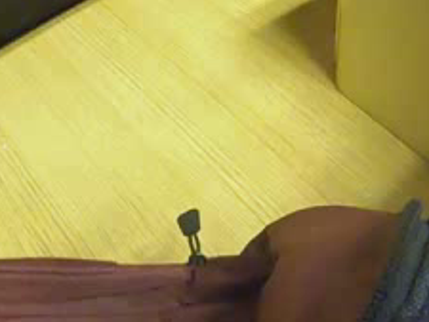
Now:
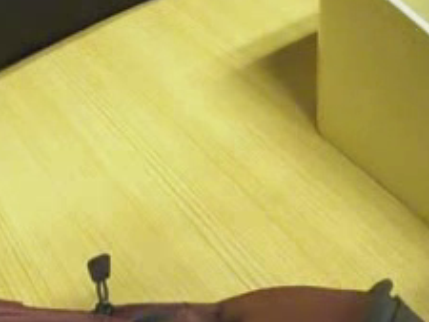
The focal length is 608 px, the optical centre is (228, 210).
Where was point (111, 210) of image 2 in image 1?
[143, 171]
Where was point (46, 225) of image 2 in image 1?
[81, 188]
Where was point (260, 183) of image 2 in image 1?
[286, 143]
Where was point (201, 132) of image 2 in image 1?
[225, 94]
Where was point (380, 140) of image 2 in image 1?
[400, 101]
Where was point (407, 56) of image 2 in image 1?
out of view
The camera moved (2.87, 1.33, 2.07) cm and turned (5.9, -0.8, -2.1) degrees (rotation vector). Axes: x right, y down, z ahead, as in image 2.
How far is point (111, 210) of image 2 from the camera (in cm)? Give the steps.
Match in image 1: (143, 171)
Lens distortion: too large to triangulate
Estimated depth ≈ 43.1 cm
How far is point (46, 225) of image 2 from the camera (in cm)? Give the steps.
Match in image 1: (81, 188)
Lens distortion: too large to triangulate
Estimated depth ≈ 42.6 cm
